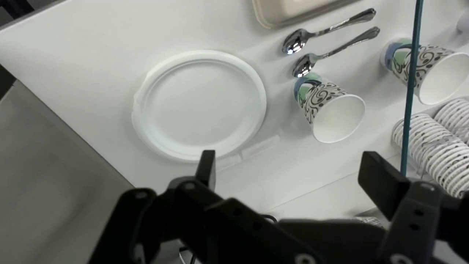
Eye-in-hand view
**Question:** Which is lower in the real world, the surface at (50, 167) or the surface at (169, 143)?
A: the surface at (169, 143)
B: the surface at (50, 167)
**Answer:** A: the surface at (169, 143)

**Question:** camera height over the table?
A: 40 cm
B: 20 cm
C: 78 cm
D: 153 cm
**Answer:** A: 40 cm

